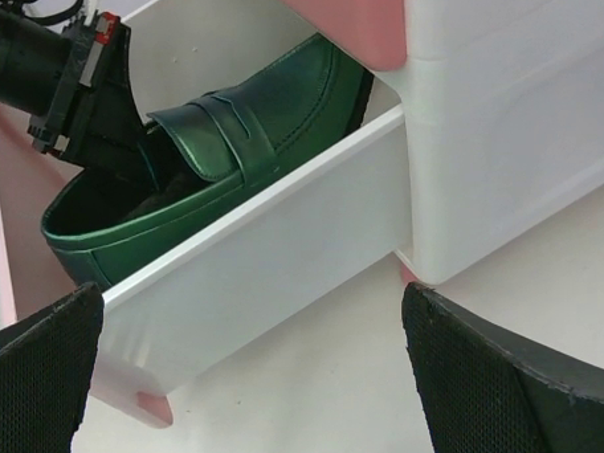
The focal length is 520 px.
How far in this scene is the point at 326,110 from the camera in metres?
0.381

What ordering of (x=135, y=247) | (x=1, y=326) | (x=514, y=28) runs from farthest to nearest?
(x=1, y=326) > (x=135, y=247) > (x=514, y=28)

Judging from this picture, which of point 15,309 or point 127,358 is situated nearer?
point 15,309

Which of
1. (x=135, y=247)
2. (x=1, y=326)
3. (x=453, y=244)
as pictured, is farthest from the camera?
(x=1, y=326)

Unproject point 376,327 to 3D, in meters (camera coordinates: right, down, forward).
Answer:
(0.070, 0.095, 0.498)

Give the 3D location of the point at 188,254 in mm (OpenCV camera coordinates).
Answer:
(-65, 16, 295)

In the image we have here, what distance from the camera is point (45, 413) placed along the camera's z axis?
4.08 inches

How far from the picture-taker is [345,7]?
0.258 metres

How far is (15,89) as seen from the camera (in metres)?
0.301

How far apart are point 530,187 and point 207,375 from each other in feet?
1.084

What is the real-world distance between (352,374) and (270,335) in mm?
89

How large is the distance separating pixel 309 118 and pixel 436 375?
0.276 meters

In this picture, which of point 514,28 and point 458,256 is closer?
point 514,28

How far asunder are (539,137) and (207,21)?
1.095 feet

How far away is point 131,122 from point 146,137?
0.017 metres

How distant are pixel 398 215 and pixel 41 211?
295mm

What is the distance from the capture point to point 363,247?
0.400 meters

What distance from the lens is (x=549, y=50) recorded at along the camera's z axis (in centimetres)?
29.3

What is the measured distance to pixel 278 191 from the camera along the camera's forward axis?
299 millimetres

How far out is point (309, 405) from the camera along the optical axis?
46.6 cm

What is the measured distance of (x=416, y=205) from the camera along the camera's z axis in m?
0.359

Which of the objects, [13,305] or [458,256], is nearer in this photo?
[13,305]

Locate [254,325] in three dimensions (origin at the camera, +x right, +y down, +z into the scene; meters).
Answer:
(-0.037, 0.077, 0.406)
